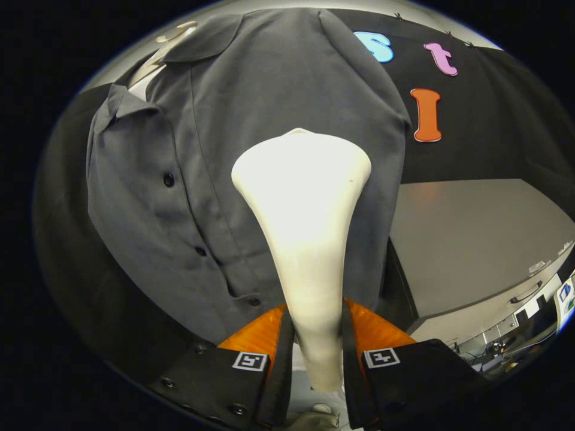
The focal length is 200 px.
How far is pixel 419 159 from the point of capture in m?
0.782

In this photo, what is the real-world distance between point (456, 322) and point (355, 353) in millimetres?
219

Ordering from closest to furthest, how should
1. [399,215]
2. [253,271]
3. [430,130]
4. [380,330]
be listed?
[380,330] → [253,271] → [399,215] → [430,130]

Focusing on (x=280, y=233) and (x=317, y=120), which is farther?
(x=317, y=120)

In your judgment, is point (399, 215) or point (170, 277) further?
point (399, 215)

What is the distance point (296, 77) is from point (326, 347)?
24.6 cm

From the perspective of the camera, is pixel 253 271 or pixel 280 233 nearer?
pixel 280 233

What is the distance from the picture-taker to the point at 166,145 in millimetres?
160

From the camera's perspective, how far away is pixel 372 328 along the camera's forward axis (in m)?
0.085

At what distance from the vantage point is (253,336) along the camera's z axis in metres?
0.089

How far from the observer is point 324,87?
0.438 feet

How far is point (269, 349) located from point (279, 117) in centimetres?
18.8

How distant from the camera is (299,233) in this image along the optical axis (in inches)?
4.47

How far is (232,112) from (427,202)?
1.166 ft

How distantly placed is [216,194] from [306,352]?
0.175m

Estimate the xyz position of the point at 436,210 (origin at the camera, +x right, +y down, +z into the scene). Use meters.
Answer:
(0.254, -0.013, 0.267)

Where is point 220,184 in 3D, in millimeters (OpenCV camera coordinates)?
(-64, -34, 178)

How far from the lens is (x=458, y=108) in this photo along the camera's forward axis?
55.8cm

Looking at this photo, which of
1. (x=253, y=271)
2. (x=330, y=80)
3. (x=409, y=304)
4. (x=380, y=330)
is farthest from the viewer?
(x=253, y=271)

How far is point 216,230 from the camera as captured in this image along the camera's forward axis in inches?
7.95

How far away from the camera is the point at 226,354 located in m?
0.063

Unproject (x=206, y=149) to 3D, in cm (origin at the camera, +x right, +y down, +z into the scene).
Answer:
(-7.7, -7.0, 16.3)
